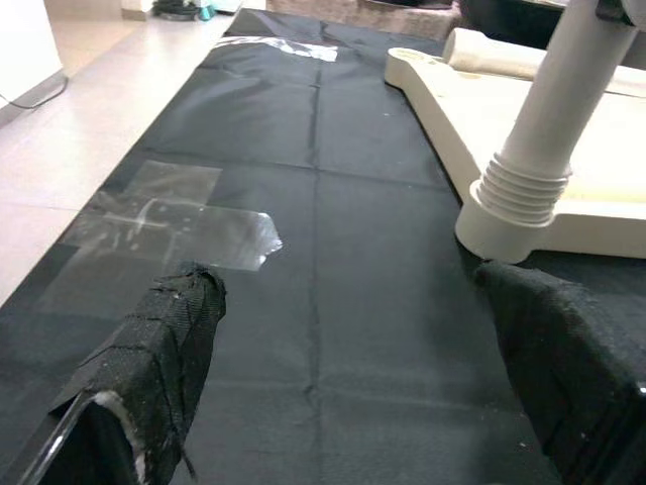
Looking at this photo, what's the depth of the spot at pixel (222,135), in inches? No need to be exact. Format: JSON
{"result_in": 13}

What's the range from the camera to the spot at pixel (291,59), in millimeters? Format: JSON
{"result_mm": 523}

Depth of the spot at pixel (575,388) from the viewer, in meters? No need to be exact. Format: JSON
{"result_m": 0.07}

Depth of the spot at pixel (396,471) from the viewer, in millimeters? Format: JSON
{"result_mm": 153}

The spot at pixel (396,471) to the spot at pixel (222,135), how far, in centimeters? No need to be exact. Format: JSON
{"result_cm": 28}

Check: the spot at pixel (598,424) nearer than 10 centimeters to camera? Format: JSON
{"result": true}

